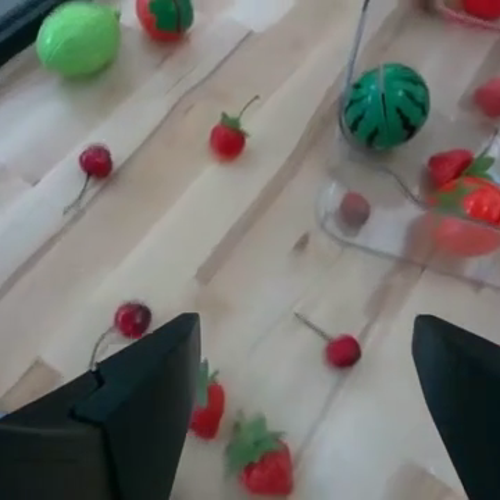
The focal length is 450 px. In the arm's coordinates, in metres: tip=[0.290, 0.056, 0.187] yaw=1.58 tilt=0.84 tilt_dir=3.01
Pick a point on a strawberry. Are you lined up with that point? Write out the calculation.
Strawberry: at (259, 453)
Going straight down, the gripper lands at: (240, 423)
Error right in the image ~ 0.010 m
Error up in the image ~ -0.017 m
Image right, in the arm's axes = (cos(yaw), sin(yaw)) = (cos(1.58), sin(1.58)) = (-0.009, 1.000)
Image up, in the arm's axes = (-sin(yaw), cos(yaw)) = (-1.000, -0.009)
Move = error right * image right + error up * image up = 0.010 * (-0.009, 1.000) + (-0.017) * (-1.000, -0.009) = (0.017, 0.010) m
Target = tip + move = (0.290, 0.056) + (0.017, 0.010) = (0.307, 0.066) m
Distance to move = sqrt(0.017**2 + 0.010**2) = 0.01972 m
Lined up (within 0.02 m)? 0.01972 < 0.02, so yes
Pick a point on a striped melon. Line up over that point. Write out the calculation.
Striped melon: at (389, 96)
Going straight down, the gripper lands at: (240, 423)
Error right in the image ~ 0.091 m
Error up in the image ~ 0.206 m
Image right, in the arm's axes = (cos(yaw), sin(yaw)) = (cos(1.58), sin(1.58)) = (-0.009, 1.000)
Image up, in the arm's axes = (-sin(yaw), cos(yaw)) = (-1.000, -0.009)
Move = error right * image right + error up * image up = 0.091 * (-0.009, 1.000) + 0.206 * (-1.000, -0.009) = (-0.207, 0.089) m
Target = tip + move = (0.290, 0.056) + (-0.207, 0.089) = (0.083, 0.145) m
Distance to move = sqrt((-0.207)**2 + 0.089**2) = 0.225 m
Lined up before moving (within 0.02 m)? 0.225 >= 0.02, so no
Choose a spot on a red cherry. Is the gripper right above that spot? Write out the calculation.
Red cherry: at (132, 318)
Going straight down, the gripper lands at: (240, 423)
Error right in the image ~ -0.068 m
Error up in the image ~ 0.057 m
Image right, in the arm's axes = (cos(yaw), sin(yaw)) = (cos(1.58), sin(1.58)) = (-0.009, 1.000)
Image up, in the arm's axes = (-sin(yaw), cos(yaw)) = (-1.000, -0.009)
Move = error right * image right + error up * image up = -0.068 * (-0.009, 1.000) + 0.057 * (-1.000, -0.009) = (-0.056, -0.069) m
Target = tip + move = (0.290, 0.056) + (-0.056, -0.069) = (0.234, -0.013) m
Distance to move = sqrt((-0.056)**2 + (-0.069)**2) = 0.089 m
Lined up (within 0.02 m)? 0.089 >= 0.02, so no
